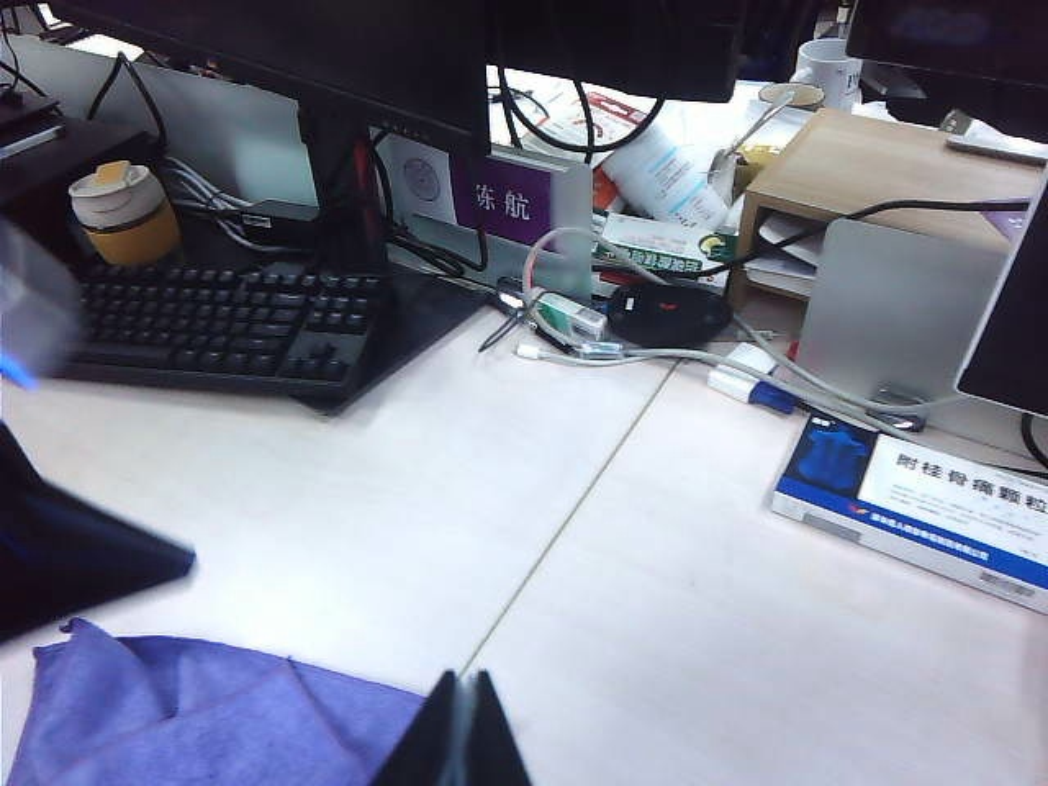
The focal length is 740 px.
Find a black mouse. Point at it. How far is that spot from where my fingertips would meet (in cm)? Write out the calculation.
Where the fingertips would meet: pixel (463, 680), depth ≈ 9.6 cm
Black mouse: pixel (649, 315), depth ≈ 67.4 cm
Forward = object depth - fingertip depth = 67.4 - 9.6 = 57.8 cm
Right of the fingertips ≈ 11.4 cm
Down from the fingertips ≈ -10.6 cm
Straight-line distance = √(forward² + right² + down²) = √(57.8² + 11.4² + (-10.6)²) = 59.9 cm
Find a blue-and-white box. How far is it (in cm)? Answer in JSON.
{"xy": [962, 519], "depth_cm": 51.4}
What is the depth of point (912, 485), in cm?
53.9
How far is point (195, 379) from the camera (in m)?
0.655
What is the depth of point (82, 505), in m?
0.256
